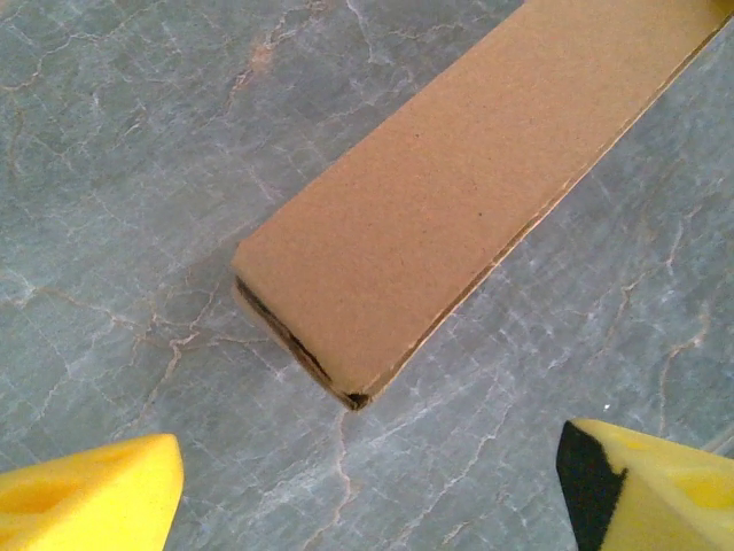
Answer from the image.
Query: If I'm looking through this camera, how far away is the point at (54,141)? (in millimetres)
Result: ~203 mm
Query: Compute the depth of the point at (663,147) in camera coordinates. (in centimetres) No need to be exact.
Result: ~33 cm
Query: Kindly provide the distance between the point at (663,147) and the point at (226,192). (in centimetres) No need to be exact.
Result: ~31 cm
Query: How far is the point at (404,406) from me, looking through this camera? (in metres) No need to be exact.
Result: ~0.26 m
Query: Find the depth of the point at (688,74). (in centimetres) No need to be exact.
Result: ~33 cm
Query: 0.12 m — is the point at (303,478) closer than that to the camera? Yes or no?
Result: no
